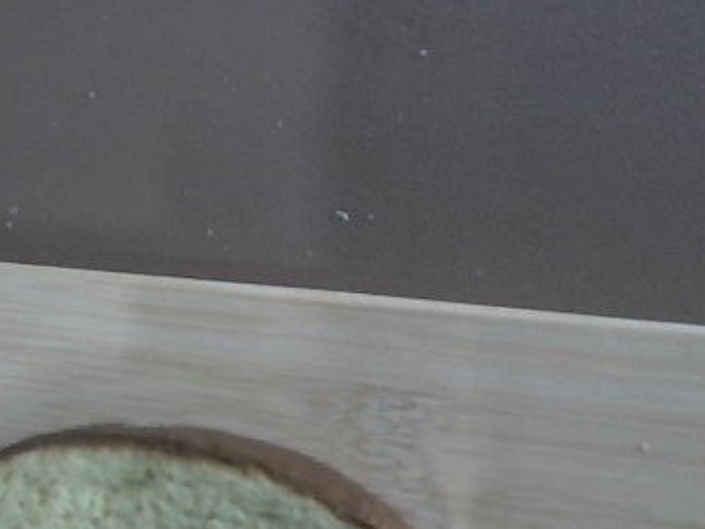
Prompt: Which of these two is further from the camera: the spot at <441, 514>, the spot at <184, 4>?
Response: spot at <184, 4>

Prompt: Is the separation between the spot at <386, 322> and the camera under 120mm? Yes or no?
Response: No.

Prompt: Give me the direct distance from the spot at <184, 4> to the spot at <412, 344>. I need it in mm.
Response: 93

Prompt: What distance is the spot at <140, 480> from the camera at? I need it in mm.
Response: 160

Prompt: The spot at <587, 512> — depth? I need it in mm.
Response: 165

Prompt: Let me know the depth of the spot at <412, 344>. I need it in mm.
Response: 173

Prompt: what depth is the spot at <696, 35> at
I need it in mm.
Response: 180

